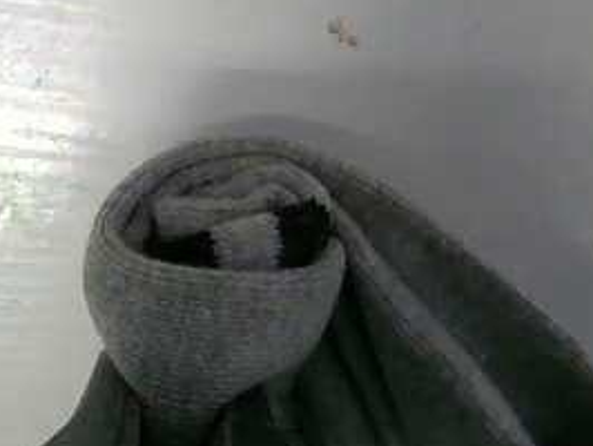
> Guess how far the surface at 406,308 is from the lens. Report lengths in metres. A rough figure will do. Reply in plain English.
The surface at 406,308 is at a depth of 0.15 metres.
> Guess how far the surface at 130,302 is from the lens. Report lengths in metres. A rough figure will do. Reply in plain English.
The surface at 130,302 is at a depth of 0.12 metres.
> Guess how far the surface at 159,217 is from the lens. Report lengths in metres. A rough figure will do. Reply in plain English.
The surface at 159,217 is at a depth of 0.12 metres.
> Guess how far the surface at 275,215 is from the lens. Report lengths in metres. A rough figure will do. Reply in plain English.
The surface at 275,215 is at a depth of 0.13 metres.
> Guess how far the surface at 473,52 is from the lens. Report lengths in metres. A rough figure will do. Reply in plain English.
The surface at 473,52 is at a depth of 0.15 metres.
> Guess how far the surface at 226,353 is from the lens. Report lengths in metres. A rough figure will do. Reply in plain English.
The surface at 226,353 is at a depth of 0.12 metres.
